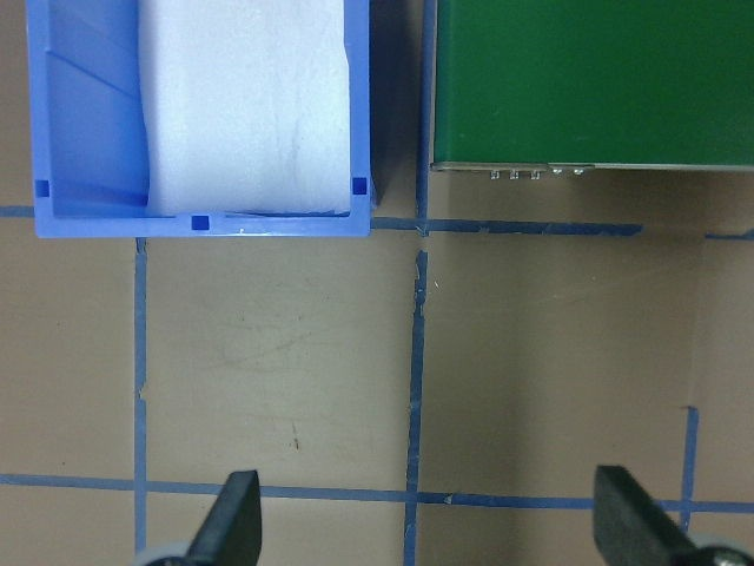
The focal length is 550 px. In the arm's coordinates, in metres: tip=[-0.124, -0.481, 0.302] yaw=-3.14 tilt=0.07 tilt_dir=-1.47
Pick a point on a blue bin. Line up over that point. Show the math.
Blue bin: pixel (87, 123)
Going straight down, the gripper lands at: (400, 337)
Offset right in the image ≈ -0.206 m
Offset up in the image ≈ 0.160 m
Image right, in the arm's axes = (cos(yaw), sin(yaw)) = (cos(-3.14), sin(-3.14)) = (-1.000, -0.002)
Image up, in the arm's axes = (-sin(yaw), cos(yaw)) = (0.002, -1.000)
Move = offset right · image right + offset up · image up = -0.206 · (-1.000, -0.002) + 0.160 · (0.002, -1.000) = (0.206, -0.160) m
Goal = tip + move = (-0.124, -0.481) + (0.206, -0.160) = (0.082, -0.641) m
Length of the move = √(0.206² + (-0.160)²) = 0.261 m
Lined up to begin with (within 0.02 m)? 0.261 ≥ 0.02, so no
